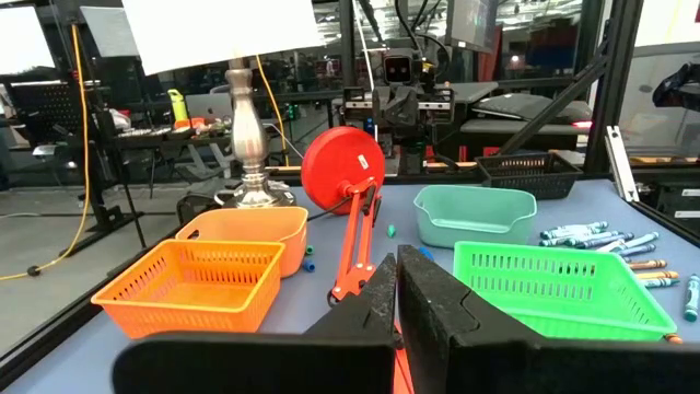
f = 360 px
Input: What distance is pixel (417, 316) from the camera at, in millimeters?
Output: Around 77 mm.
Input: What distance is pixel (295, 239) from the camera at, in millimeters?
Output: Around 424 mm.
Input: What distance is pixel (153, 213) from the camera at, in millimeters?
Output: Around 3056 mm.
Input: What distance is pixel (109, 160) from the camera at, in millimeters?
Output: Around 2490 mm.
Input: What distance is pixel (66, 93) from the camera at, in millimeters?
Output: Around 2127 mm.
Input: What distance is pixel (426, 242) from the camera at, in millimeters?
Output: Around 486 mm.
